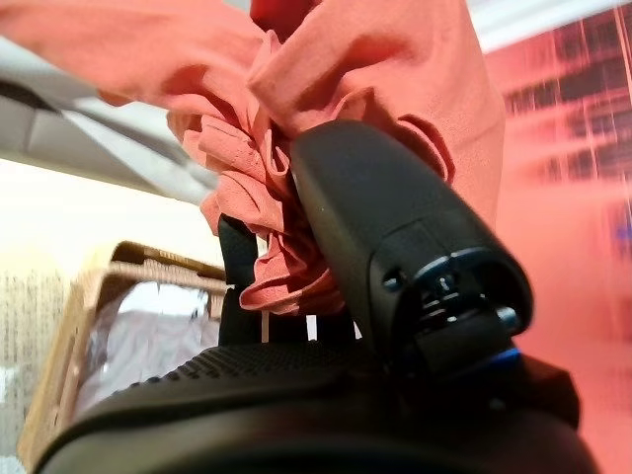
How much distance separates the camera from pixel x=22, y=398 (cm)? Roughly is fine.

It's about 42 centimeters away.

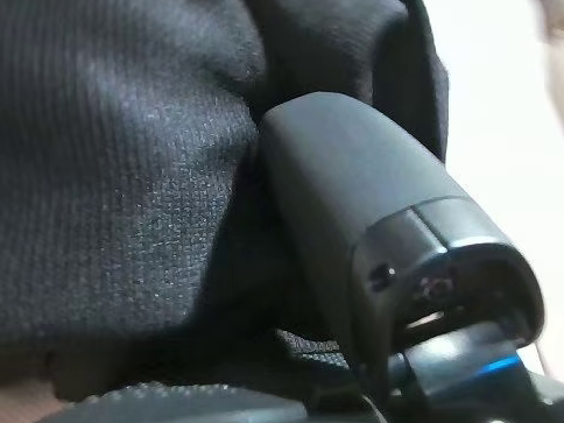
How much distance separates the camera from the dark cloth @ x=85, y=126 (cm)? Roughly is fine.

It's about 7 centimeters away.

